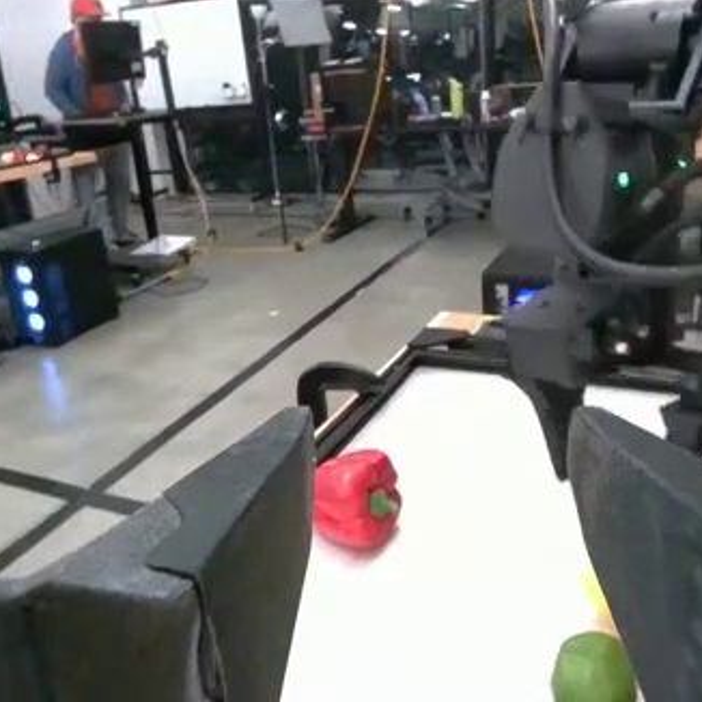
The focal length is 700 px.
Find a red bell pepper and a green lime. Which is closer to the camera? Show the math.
Red bell pepper: pixel (354, 479), depth: about 52.9 cm
Green lime: pixel (578, 668), depth: about 37.2 cm
Compare the depths: 37.2 < 52.9
Answer: green lime
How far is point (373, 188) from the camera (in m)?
5.151
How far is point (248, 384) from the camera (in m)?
2.693
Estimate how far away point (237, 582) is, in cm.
6.8
